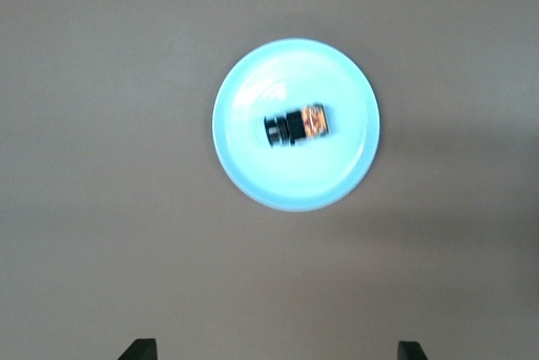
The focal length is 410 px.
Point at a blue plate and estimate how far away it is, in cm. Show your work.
Pixel: (286, 75)
Opposite edges: (295, 39), (295, 211)
Apparent size = 211 − 39 = 172 px
Actual size ≈ 18.8 cm
Depth = focal length × actual size ÷ apparent size = 410 × 18.8 ÷ 172 = 44.8 cm
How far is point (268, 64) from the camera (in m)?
0.444
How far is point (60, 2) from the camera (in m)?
0.446
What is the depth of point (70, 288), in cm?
52.9
